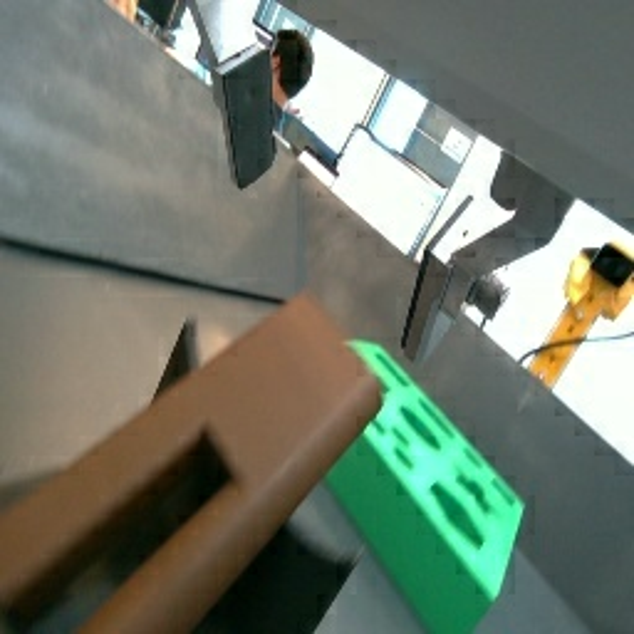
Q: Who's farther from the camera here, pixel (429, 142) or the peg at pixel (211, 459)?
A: pixel (429, 142)
